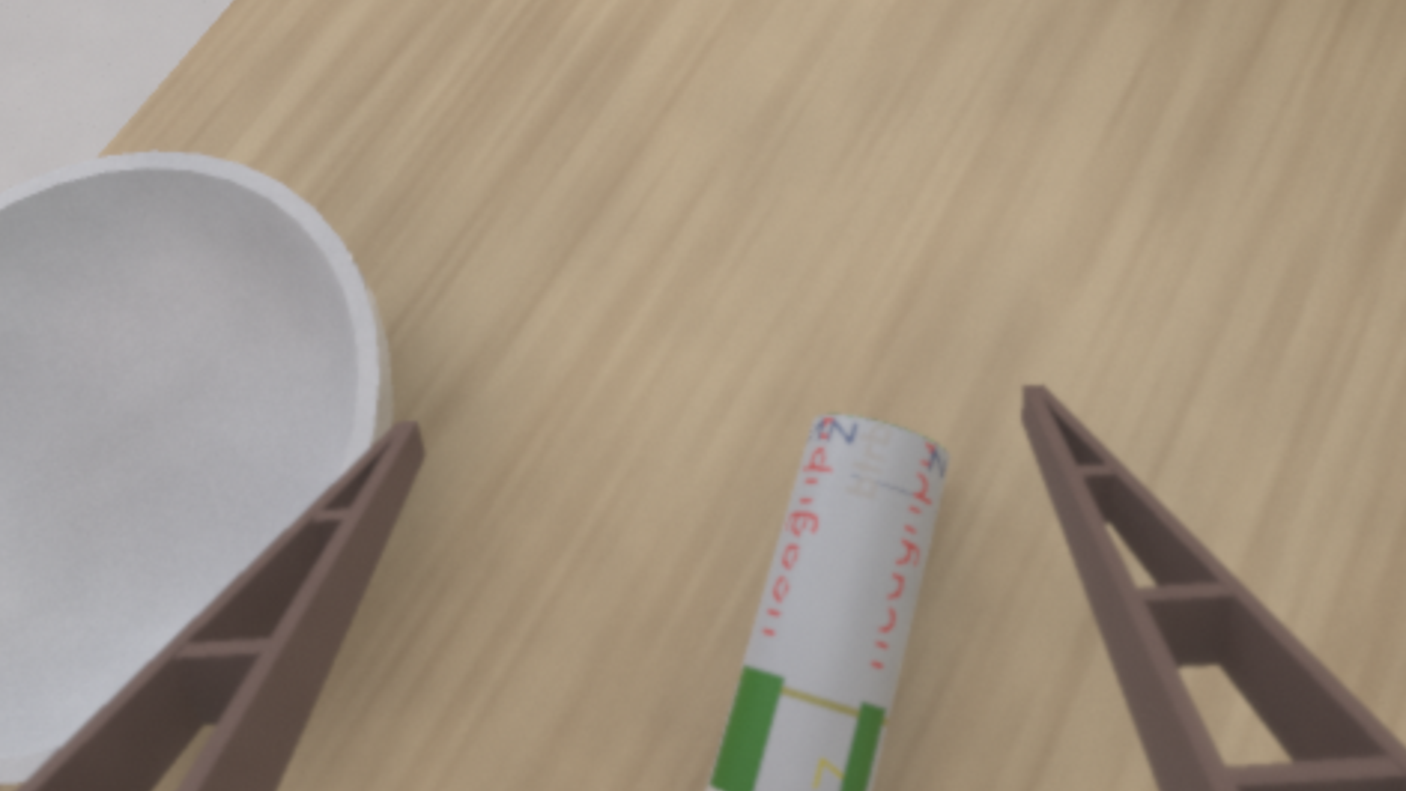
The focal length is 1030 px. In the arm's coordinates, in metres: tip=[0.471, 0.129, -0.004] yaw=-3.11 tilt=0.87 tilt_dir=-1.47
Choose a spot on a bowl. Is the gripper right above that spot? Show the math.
Bowl: at (79, 446)
Spot straight below the gripper: (752, 470)
Error right in the image ≈ -0.113 m
Error up in the image ≈ 0.013 m
Image right, in the arm's axes = (cos(yaw), sin(yaw)) = (cos(-3.11), sin(-3.11)) = (-1.000, -0.032)
Image up, in the arm's axes = (-sin(yaw), cos(yaw)) = (0.032, -1.000)
Move = error right × image right + error up × image up = -0.113 × (-1.000, -0.032) + 0.013 × (0.032, -1.000) = (0.113, -0.009) m
New position = tip + move = (0.471, 0.129) + (0.113, -0.009) = (0.584, 0.120) m
Length of the move = √(0.113² + (-0.009)²) = 0.113 m
Lined up (within 0.02 m)? 0.113 ≥ 0.02, so no
